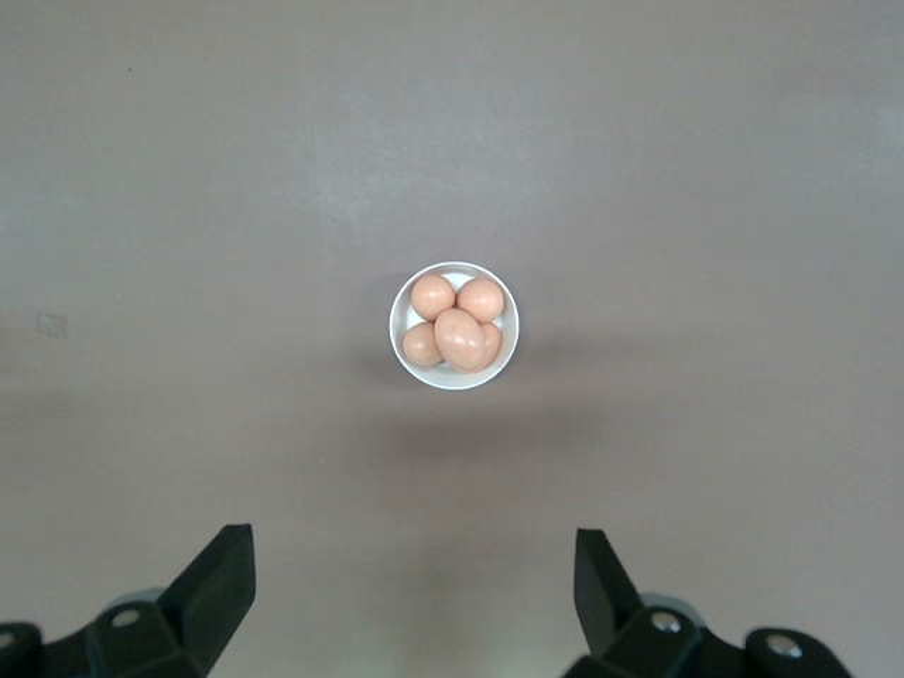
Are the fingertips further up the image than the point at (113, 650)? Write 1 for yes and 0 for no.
1
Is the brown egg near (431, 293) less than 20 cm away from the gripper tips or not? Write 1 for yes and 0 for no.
0
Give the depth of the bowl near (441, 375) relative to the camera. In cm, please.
about 52 cm
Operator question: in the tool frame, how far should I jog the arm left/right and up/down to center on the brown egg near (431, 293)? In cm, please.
1 cm left and 6 cm up
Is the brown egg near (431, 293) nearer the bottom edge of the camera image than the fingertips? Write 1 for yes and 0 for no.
0
